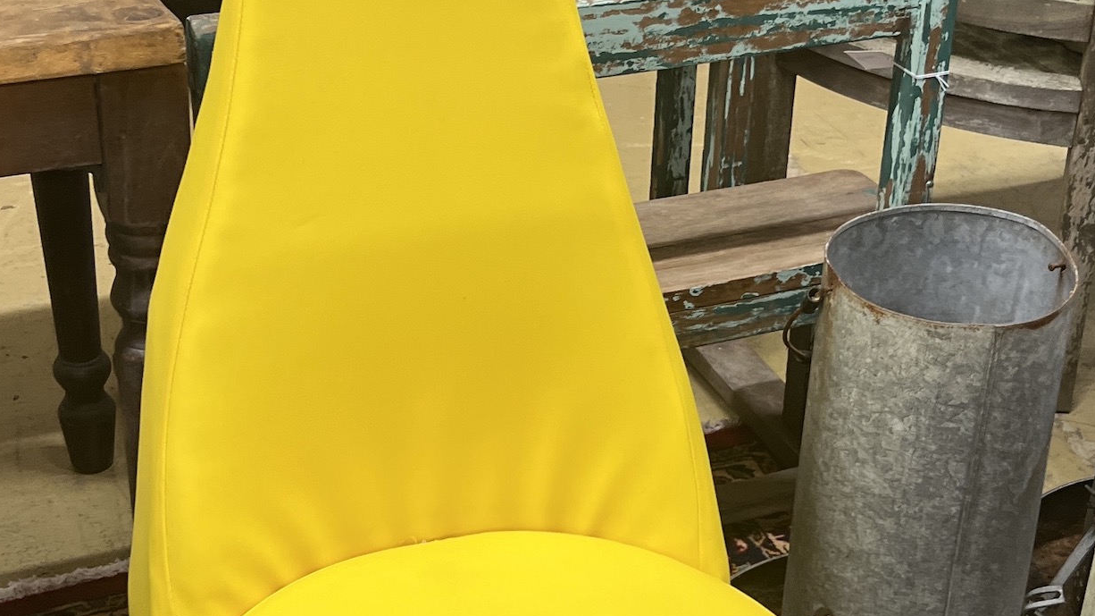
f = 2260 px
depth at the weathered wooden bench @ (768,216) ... 207 cm
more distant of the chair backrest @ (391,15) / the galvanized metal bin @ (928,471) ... the galvanized metal bin
